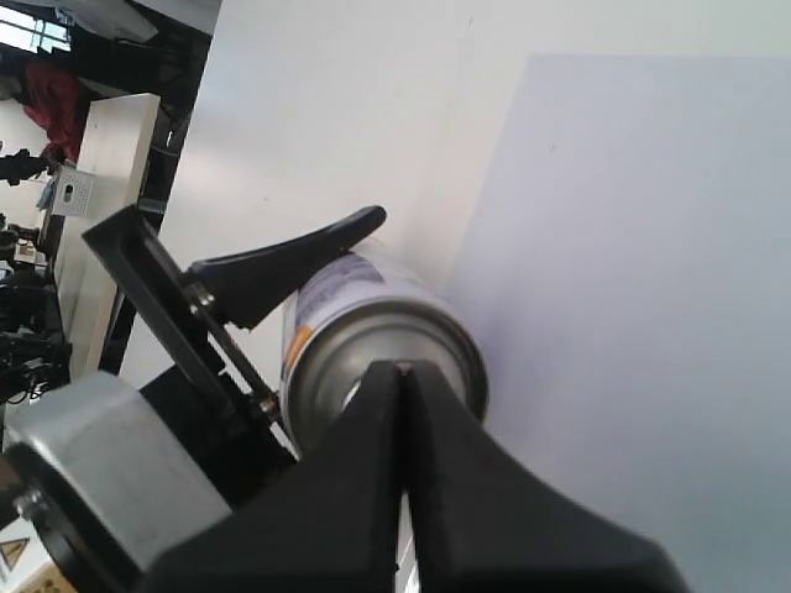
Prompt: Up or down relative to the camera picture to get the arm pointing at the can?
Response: Go up.

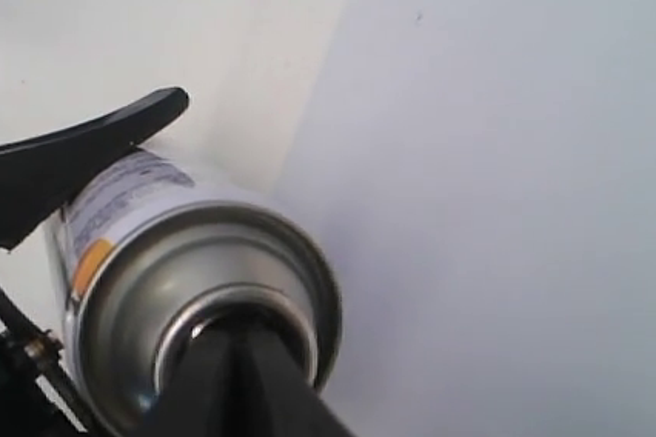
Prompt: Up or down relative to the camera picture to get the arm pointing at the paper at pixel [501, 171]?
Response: Go up.

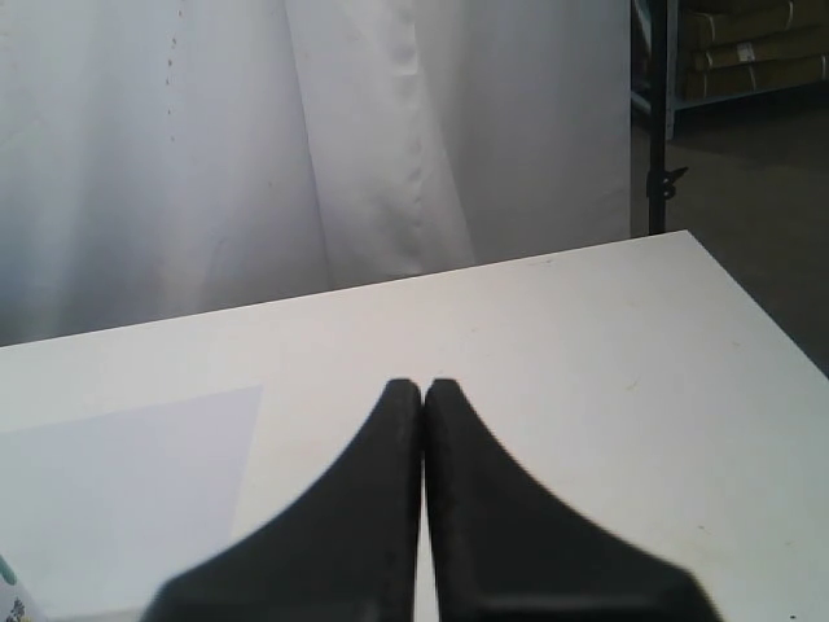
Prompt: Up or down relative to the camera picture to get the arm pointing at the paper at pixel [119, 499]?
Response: Go down.

